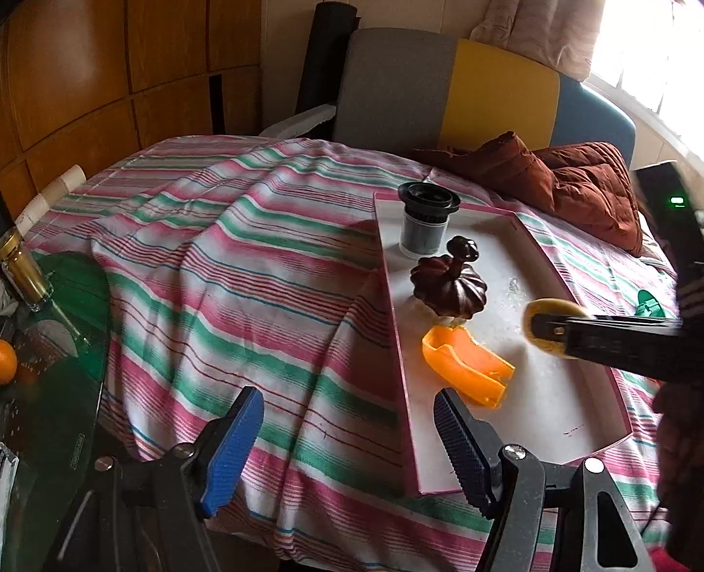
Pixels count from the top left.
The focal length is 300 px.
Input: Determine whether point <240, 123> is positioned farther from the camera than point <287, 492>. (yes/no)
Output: yes
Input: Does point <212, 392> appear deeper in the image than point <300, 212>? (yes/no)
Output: no
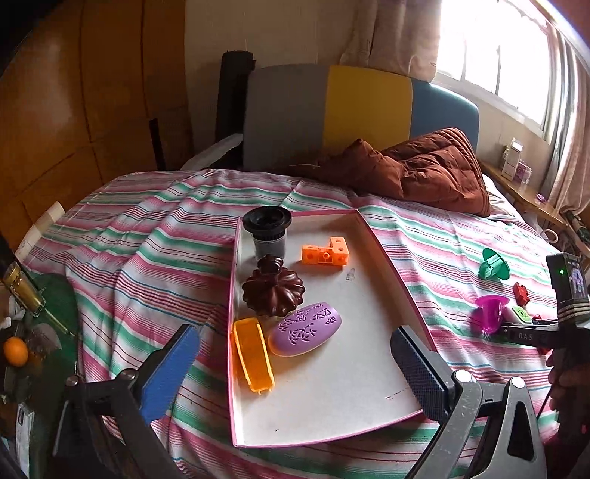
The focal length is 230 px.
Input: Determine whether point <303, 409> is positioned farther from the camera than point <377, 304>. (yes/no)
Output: no
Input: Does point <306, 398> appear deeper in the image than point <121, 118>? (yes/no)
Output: no
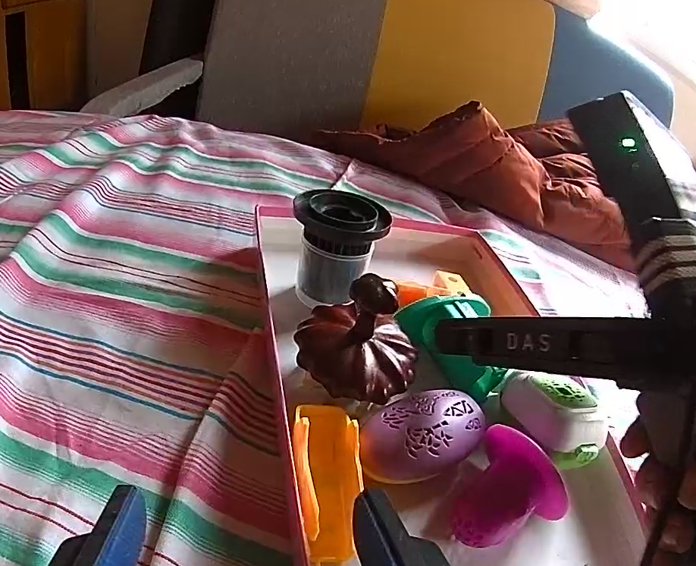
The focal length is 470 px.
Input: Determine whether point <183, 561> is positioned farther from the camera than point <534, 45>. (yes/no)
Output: no
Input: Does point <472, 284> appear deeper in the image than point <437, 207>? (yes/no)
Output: no
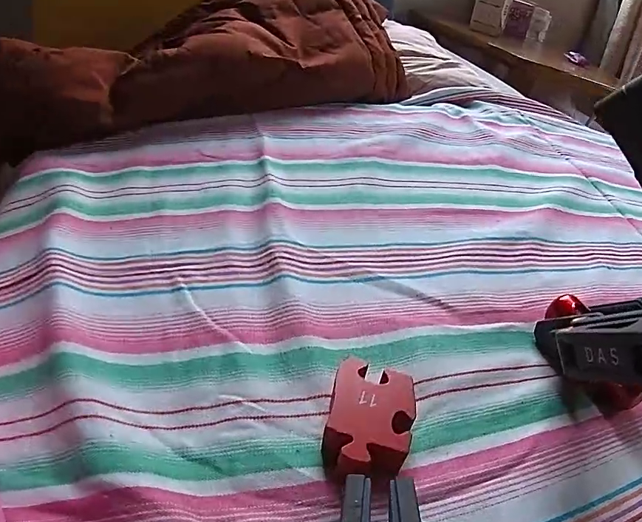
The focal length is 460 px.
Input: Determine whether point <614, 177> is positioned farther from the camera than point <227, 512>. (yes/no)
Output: yes
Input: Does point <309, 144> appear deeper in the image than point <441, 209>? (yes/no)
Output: yes
